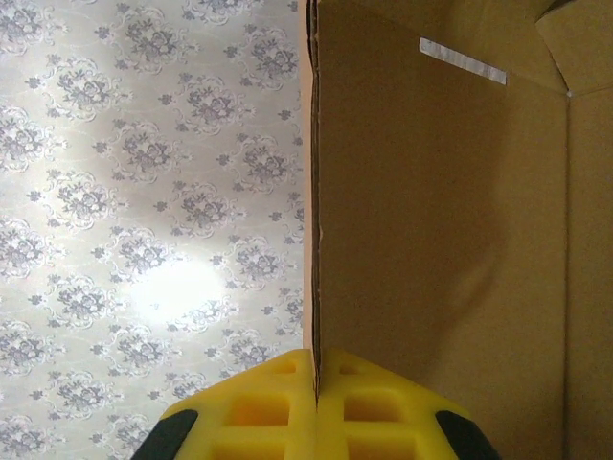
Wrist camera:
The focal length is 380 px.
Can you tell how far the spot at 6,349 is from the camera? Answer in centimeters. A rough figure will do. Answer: 42cm
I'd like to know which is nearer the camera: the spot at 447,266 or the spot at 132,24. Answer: the spot at 447,266
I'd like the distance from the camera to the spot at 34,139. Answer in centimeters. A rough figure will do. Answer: 39cm
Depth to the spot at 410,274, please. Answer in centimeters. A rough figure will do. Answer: 14cm
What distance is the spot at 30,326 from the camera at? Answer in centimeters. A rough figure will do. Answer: 42cm
